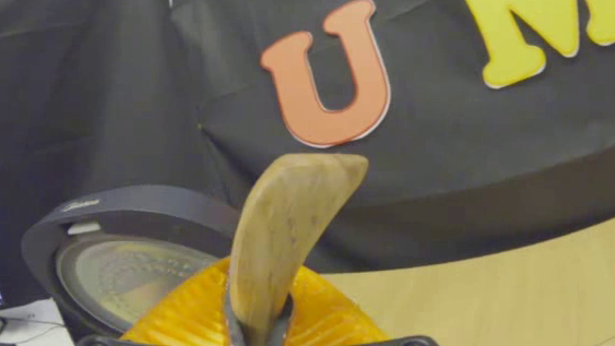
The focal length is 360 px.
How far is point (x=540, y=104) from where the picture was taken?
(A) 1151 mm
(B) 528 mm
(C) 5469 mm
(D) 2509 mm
B
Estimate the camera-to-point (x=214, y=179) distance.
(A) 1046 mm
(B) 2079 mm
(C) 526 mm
A
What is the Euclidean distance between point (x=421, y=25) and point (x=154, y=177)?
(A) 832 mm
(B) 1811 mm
A
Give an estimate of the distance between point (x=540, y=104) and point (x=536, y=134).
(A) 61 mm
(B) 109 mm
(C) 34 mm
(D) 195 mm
A
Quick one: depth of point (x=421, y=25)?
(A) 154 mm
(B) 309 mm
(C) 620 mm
C
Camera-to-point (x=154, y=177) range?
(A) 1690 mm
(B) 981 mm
B
